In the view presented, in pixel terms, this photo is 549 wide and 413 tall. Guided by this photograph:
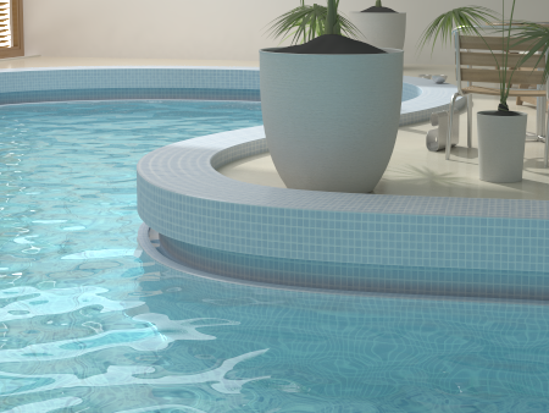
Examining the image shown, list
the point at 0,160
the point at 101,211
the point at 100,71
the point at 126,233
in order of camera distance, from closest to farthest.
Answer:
the point at 126,233
the point at 101,211
the point at 0,160
the point at 100,71

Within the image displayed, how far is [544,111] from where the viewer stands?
6481 millimetres

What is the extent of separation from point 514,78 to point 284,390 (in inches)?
118

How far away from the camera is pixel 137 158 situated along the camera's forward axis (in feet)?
24.9

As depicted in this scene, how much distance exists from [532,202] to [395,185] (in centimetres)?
95

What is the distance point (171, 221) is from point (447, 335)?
4.60 ft

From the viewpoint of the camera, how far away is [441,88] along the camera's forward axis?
9048mm

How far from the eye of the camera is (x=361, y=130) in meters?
4.66

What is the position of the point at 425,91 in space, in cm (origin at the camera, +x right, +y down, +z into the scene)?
(124, -95, 884)

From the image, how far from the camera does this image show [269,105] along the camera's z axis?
4.78 m

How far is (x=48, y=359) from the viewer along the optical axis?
3577 millimetres

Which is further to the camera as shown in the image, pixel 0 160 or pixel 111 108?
pixel 111 108

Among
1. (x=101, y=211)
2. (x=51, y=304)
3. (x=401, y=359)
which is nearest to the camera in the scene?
(x=401, y=359)

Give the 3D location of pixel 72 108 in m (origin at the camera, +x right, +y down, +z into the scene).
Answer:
(-1.96, -0.96, 10.65)

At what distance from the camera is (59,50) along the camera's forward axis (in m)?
14.2

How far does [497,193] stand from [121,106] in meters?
6.44

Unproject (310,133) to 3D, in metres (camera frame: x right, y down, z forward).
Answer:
(0.16, -0.31, 4.66)

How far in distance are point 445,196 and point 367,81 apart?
0.66 meters

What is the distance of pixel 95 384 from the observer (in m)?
3.36

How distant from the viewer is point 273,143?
4824mm

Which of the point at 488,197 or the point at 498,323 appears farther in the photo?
the point at 488,197

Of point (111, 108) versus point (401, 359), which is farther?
point (111, 108)

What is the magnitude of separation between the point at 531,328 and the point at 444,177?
5.24ft
